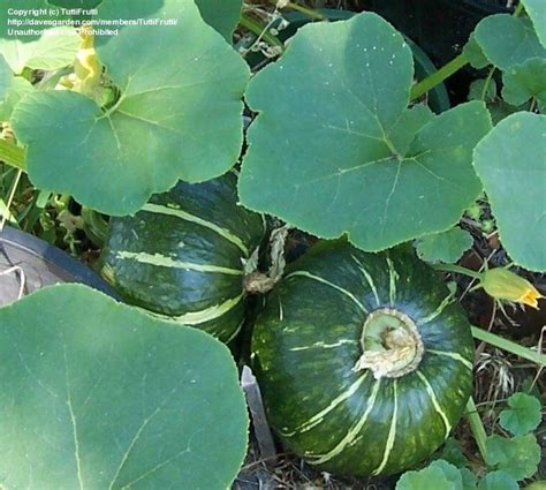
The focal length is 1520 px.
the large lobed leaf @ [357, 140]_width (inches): 6.4
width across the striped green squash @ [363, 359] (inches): 6.6
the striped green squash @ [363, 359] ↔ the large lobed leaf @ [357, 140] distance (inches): 6.0
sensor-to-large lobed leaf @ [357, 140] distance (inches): 39.6
